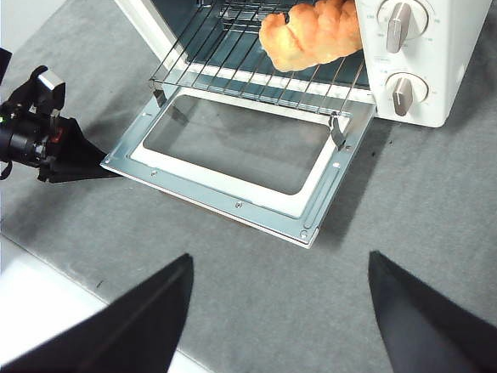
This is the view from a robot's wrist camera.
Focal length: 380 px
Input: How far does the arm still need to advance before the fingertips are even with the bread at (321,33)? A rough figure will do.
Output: 0.27 m
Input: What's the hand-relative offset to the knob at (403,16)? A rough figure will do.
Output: 0.08 m right, 0.08 m up and 0.18 m forward
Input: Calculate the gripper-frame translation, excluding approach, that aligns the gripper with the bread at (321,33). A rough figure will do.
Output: 0.04 m right and 0.06 m up
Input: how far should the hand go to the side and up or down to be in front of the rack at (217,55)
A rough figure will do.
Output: 0.08 m left and 0.03 m up
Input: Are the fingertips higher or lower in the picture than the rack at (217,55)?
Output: lower
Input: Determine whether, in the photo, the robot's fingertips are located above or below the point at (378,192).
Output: below
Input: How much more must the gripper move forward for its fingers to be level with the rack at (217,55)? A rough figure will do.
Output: 0.43 m
